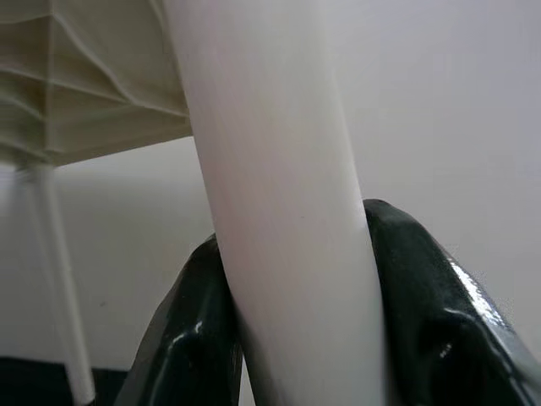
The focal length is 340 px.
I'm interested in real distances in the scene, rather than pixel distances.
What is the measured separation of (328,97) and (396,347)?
0.160ft

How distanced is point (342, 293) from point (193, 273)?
2.9cm

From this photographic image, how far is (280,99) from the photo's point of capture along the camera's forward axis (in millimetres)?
64

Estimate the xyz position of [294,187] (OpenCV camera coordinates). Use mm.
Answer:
(5, -2, 64)

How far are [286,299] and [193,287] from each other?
1.8cm

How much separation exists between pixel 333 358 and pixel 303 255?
1.9 cm

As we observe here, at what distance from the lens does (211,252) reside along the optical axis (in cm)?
7.2

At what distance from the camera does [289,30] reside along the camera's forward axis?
0.064 m

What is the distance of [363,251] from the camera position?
6.7 cm

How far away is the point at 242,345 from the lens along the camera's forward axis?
0.071 meters

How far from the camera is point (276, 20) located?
2.49 inches

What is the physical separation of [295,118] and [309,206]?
17 mm

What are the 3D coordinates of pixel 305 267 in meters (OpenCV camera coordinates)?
(0.007, 0.013, 0.063)

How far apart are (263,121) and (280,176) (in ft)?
0.035

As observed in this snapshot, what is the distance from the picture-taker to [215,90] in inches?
2.56

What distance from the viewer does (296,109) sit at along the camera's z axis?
0.064m

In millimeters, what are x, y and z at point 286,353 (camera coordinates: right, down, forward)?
(3, 29, 64)

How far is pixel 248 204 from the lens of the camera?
0.065 m
